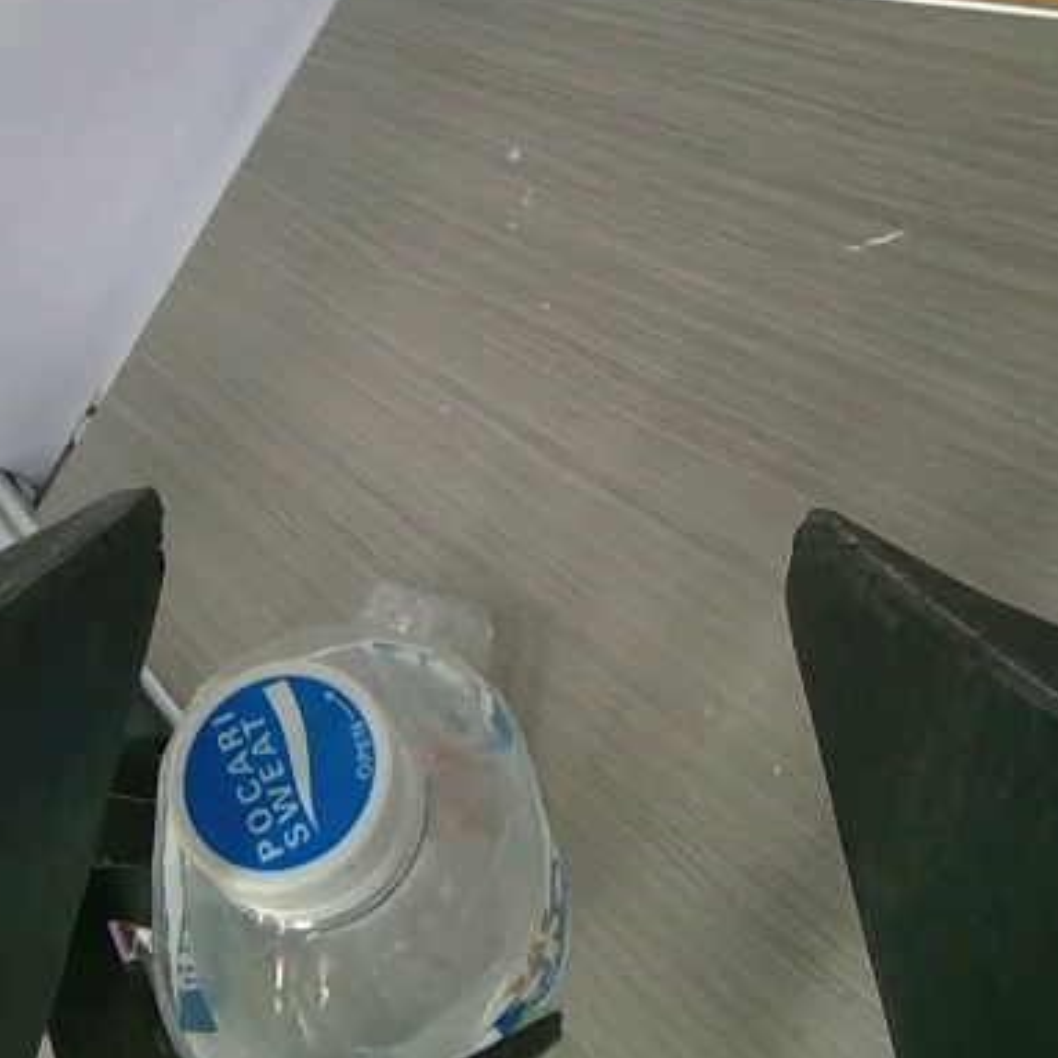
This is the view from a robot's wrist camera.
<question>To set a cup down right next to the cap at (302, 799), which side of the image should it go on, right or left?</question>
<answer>left</answer>
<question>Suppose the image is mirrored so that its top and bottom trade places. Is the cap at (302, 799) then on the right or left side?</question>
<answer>left</answer>
